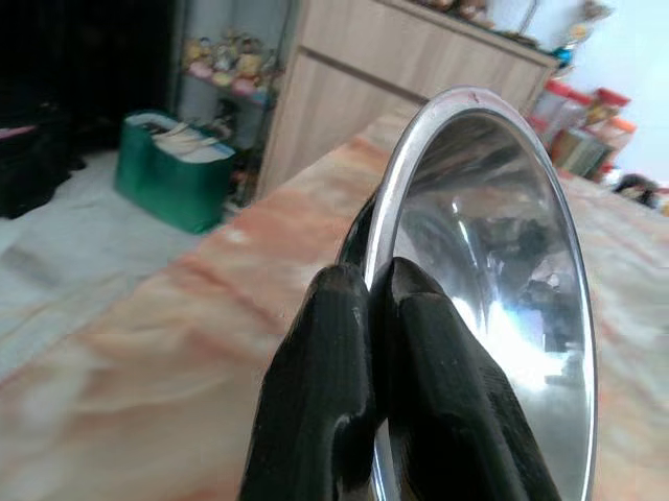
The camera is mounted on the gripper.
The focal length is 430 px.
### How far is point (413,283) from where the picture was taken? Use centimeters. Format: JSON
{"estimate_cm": 8.5}

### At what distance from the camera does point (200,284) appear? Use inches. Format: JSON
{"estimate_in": 9.7}

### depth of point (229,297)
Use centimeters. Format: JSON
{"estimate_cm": 24.6}

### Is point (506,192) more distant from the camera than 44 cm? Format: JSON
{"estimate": false}

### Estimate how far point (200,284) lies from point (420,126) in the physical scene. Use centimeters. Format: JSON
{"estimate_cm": 17.8}

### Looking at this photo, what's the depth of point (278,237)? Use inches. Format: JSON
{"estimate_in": 12.3}

